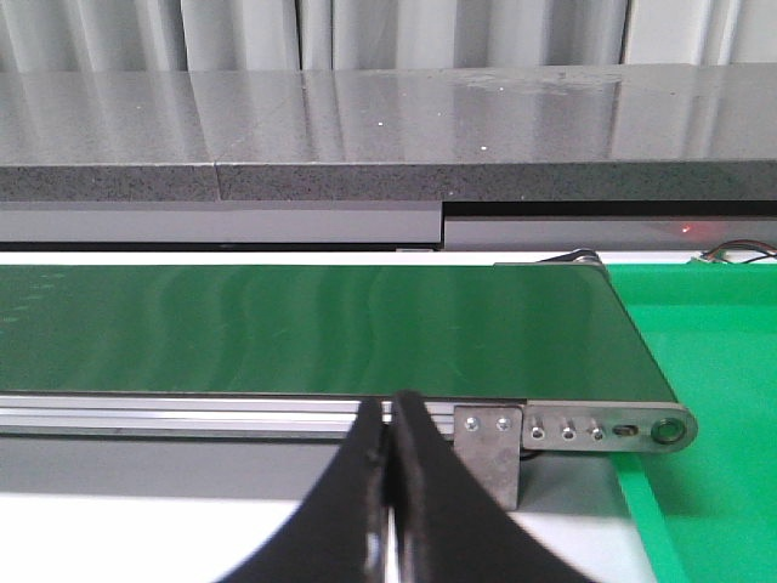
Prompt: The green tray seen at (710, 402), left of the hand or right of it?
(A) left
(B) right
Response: B

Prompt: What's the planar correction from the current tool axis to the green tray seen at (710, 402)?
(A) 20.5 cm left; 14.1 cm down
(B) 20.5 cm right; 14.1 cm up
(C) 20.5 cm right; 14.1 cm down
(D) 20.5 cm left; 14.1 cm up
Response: C

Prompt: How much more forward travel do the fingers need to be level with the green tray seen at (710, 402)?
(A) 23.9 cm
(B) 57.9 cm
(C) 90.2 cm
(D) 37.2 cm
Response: A

